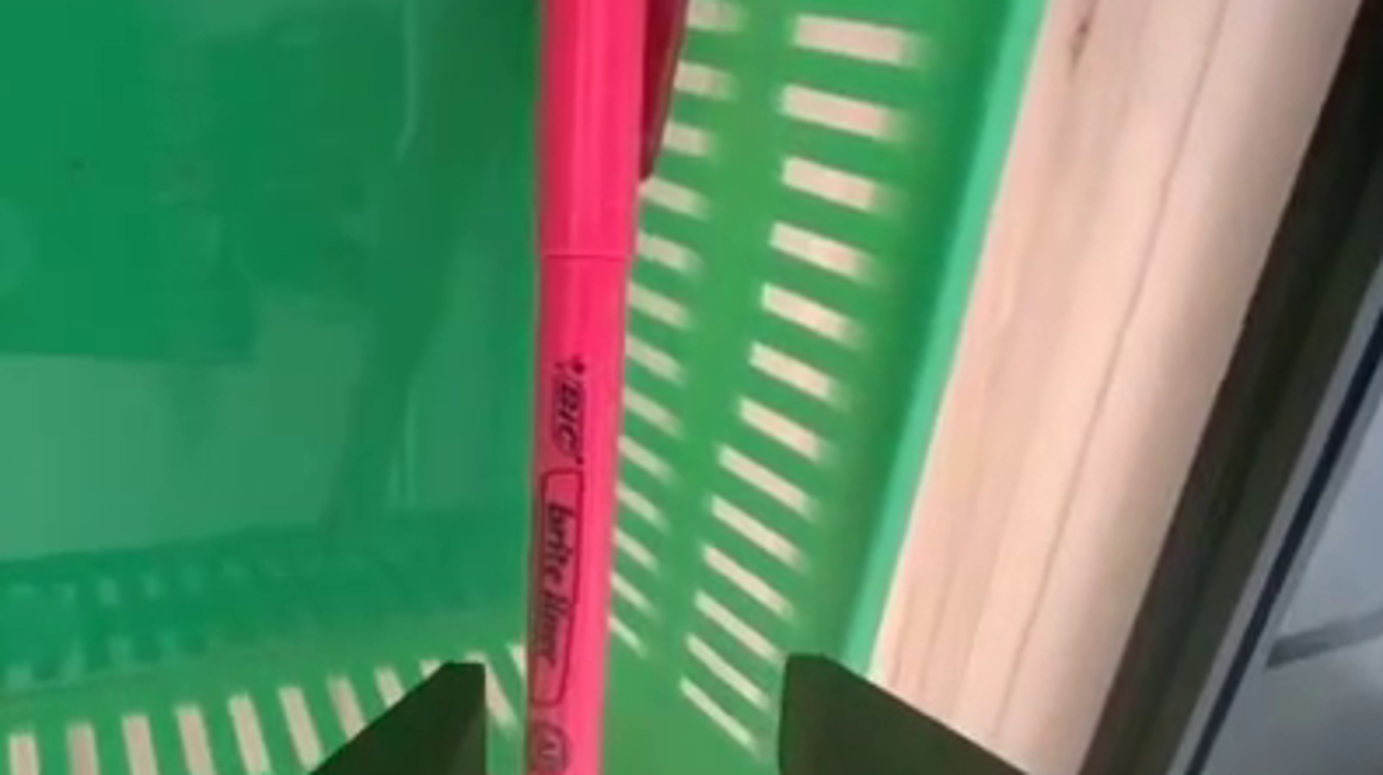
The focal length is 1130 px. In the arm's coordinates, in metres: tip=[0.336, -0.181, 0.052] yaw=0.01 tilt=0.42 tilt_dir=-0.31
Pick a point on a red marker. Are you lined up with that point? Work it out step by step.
Red marker: at (577, 336)
Going straight down, the gripper lands at: (548, 596)
Gap right in the image ~ 0.006 m
Gap up in the image ~ 0.028 m
Image right, in the arm's axes = (cos(yaw), sin(yaw)) = (cos(0.01), sin(0.01)) = (1.000, 0.010)
Image up, in the arm's axes = (-sin(yaw), cos(yaw)) = (-0.010, 1.000)
Move = gap right * image right + gap up * image up = 0.006 * (1.000, 0.010) + 0.028 * (-0.010, 1.000) = (0.006, 0.028) m
Goal = tip + move = (0.336, -0.181) + (0.006, 0.028) = (0.342, -0.153) m
Length of the move = sqrt(0.006**2 + 0.028**2) = 0.029 m
Lined up (within 0.02 m)? 0.029 >= 0.02, so no
